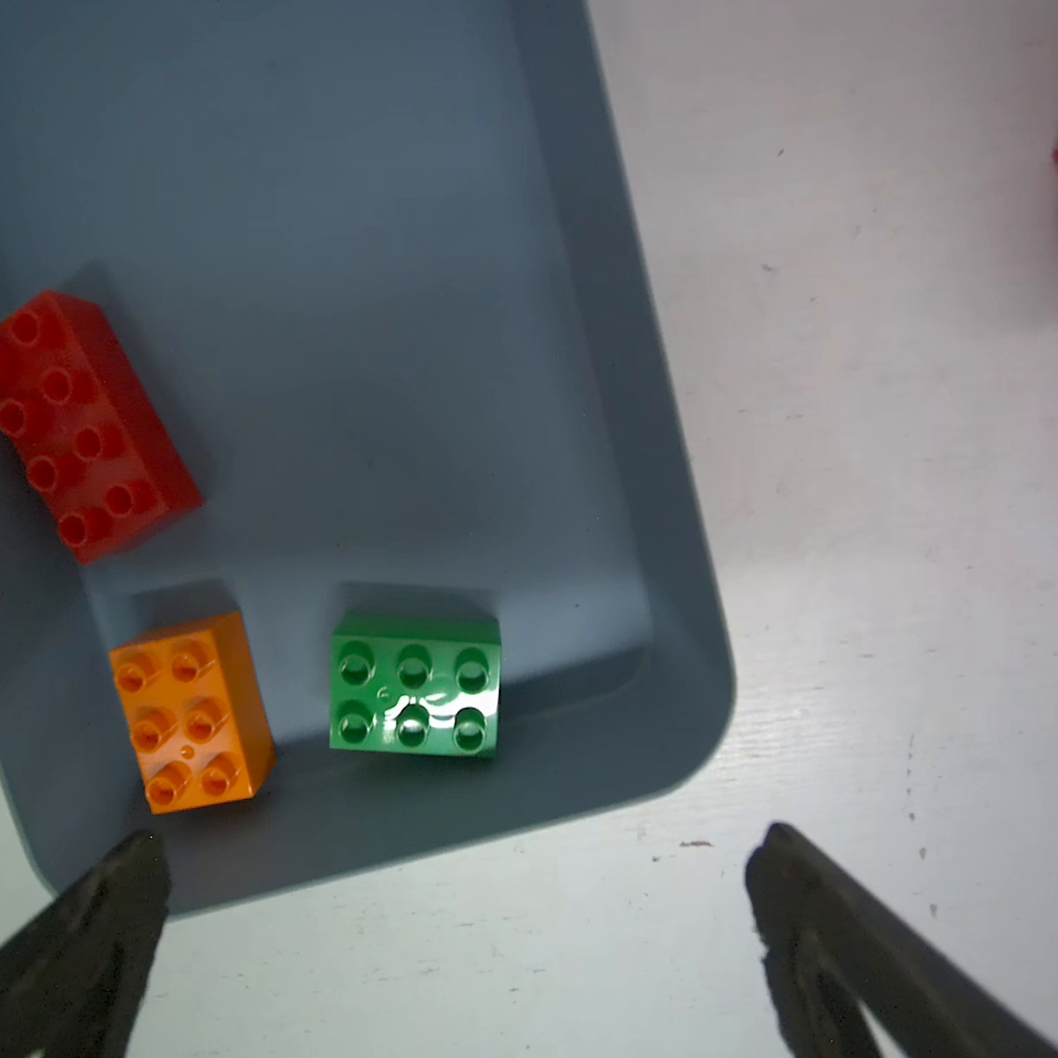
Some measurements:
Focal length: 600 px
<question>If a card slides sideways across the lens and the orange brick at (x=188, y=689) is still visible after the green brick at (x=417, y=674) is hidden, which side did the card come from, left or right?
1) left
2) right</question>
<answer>2) right</answer>
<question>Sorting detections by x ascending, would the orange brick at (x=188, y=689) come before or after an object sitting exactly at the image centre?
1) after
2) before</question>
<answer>2) before</answer>
